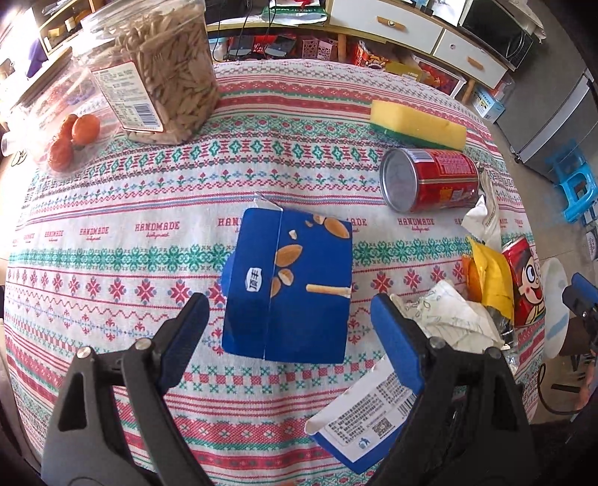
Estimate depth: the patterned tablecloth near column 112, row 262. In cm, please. About 13.9 centimetres
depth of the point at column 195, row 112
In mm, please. About 172 millimetres
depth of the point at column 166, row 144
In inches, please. About 7.1 inches
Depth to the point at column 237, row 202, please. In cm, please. About 16.1 centimetres
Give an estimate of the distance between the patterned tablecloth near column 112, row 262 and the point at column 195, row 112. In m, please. About 0.145 metres
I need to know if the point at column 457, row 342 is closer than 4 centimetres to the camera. Nope
